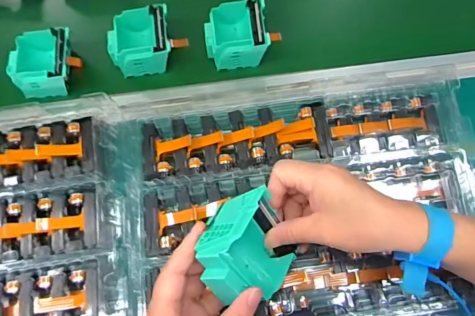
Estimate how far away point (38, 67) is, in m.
0.441
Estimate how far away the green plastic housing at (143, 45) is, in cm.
46.8
